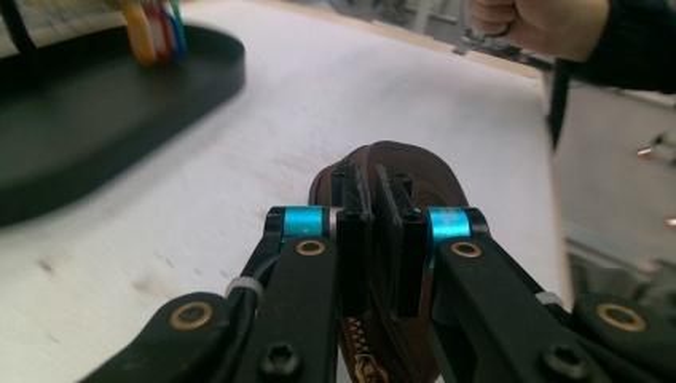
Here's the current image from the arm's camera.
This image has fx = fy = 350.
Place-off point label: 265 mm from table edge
Need the closer of the point at (x=619, y=72) and the point at (x=134, y=141) to the camera.
the point at (x=134, y=141)
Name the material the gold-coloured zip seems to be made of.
Metal
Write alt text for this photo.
A black robotic gripper is positioned over a brown zipped item on a white tabletop, with a black tray to the left.
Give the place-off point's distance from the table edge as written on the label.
265 mm
Hey, which is nearer the camera, the point at (x=389, y=243) or the point at (x=155, y=31)?
the point at (x=389, y=243)
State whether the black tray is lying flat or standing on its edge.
The black tray is lying flat.
Estimate the camera's range to the black tray at (x=96, y=120). Report lengths in cm.
27.2cm
